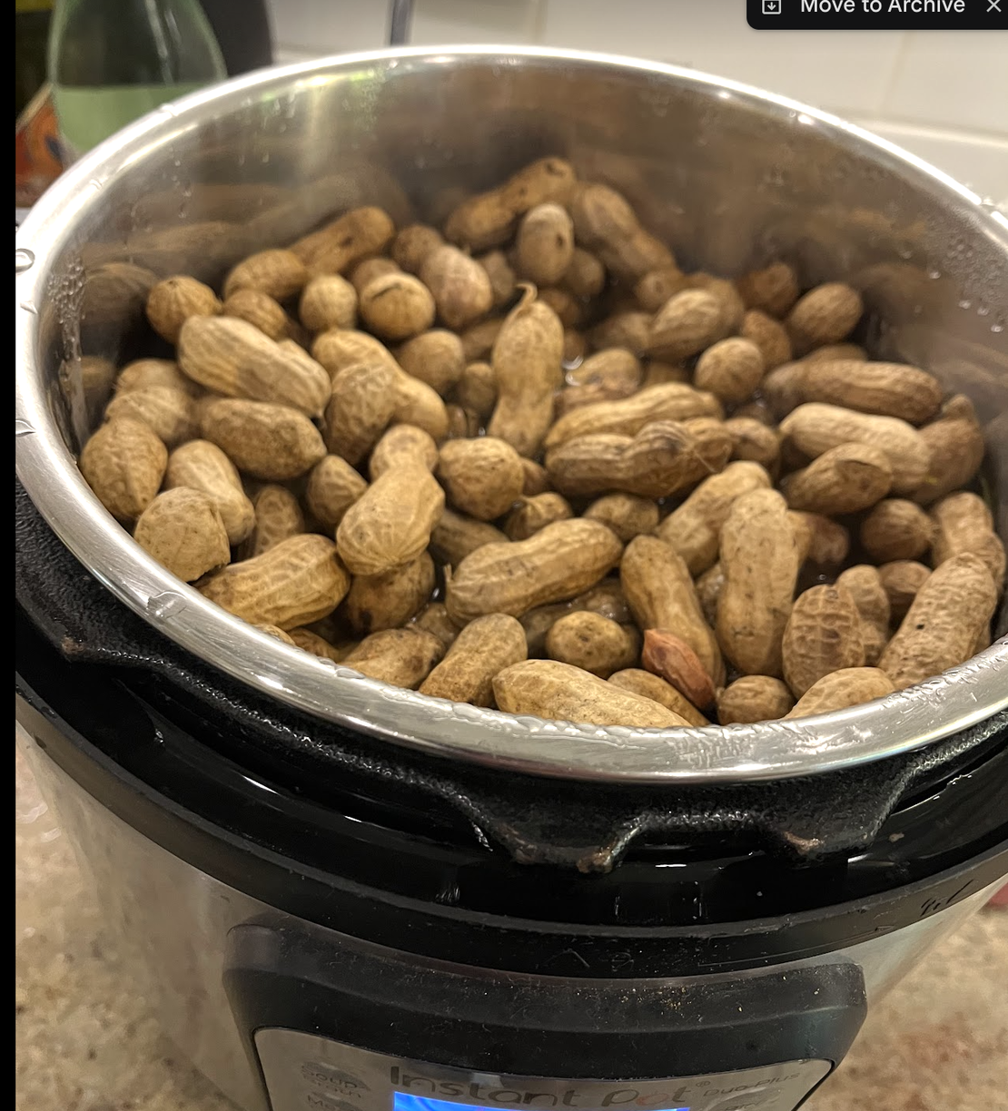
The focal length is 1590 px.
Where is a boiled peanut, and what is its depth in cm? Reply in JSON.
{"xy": [576, 698], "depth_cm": 33.4}
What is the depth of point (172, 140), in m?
0.409
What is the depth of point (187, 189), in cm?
42.2
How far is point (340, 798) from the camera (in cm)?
30.7
